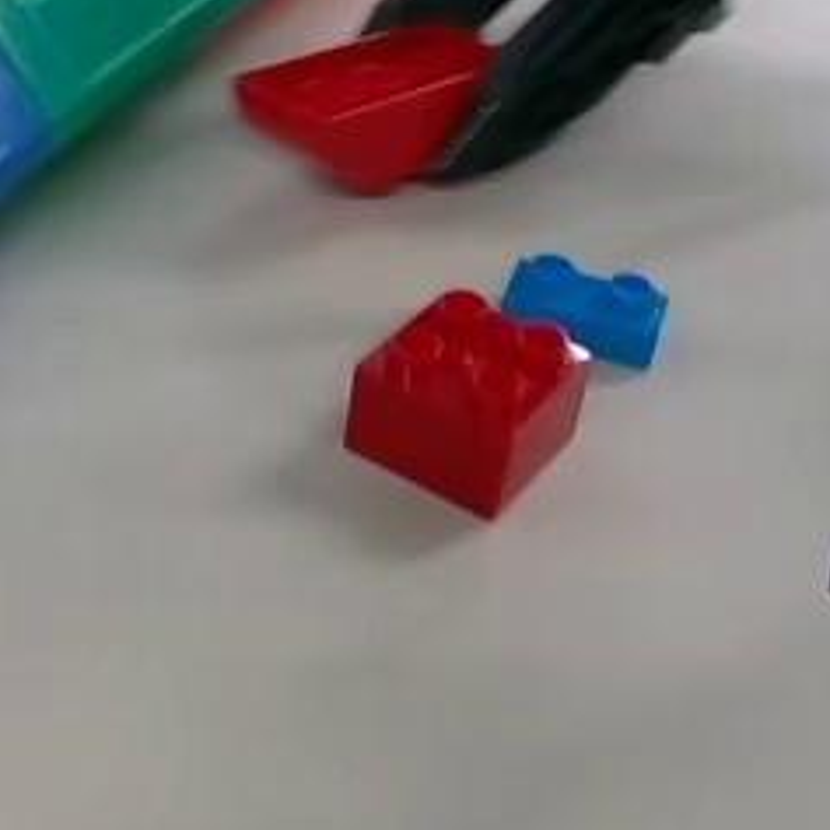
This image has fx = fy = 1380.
Which side of the image would the small blue block at (614, 316) move toward on its way to the red block at (467, 404), the left or the right?
[1] right
[2] left
=> 2
With an aperture of 5.4 cm, is the gripper too narrow for the red block at (467, 404)?
[1] No
[2] Yes
=> 1
